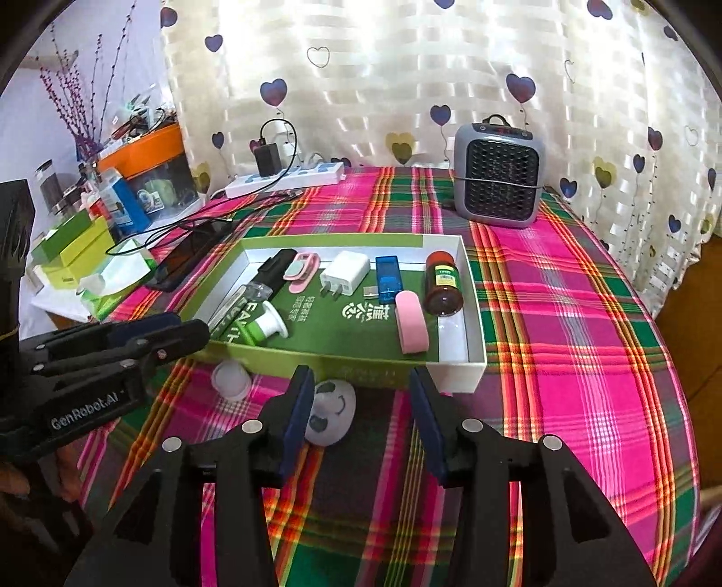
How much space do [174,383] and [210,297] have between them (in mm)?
91

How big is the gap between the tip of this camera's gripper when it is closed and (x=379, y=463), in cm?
6.1

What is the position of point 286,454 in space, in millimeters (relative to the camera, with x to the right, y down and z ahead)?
(-21, 43, 69)

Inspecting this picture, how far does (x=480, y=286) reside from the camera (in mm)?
243

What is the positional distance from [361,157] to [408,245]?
384mm

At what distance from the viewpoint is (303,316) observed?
0.774 ft

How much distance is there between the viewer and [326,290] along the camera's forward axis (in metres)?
0.255

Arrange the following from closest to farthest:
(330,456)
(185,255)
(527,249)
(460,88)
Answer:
(330,456) → (527,249) → (185,255) → (460,88)

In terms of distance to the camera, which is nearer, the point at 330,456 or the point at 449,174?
the point at 330,456

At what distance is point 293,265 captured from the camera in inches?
10.11

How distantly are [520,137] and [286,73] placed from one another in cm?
46.5

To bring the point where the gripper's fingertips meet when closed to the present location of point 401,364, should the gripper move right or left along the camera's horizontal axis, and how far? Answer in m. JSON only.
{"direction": "right", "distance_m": 0.023}

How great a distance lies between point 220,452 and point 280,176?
521 mm

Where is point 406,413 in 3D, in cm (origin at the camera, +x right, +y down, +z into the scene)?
(3.1, 7.1, 16.7)

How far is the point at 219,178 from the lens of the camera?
1.852ft

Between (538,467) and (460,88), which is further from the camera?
(460,88)

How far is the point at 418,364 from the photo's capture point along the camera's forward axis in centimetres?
15.2

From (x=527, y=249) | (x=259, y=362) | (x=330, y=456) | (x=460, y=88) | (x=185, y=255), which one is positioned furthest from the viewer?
(x=460, y=88)

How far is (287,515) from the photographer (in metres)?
0.122

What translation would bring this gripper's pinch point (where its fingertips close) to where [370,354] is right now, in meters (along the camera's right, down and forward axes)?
(0.007, 0.001, 0.072)

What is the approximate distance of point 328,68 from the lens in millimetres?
395

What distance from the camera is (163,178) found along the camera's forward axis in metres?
0.461

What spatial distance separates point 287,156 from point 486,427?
648 mm

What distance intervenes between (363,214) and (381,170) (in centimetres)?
21.7

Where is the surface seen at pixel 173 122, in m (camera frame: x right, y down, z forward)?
(-0.401, -0.391, 0.403)

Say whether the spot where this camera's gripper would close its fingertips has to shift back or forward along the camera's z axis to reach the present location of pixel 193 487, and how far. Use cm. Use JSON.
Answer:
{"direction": "back", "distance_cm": 7.4}

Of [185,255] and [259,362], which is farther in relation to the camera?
[185,255]
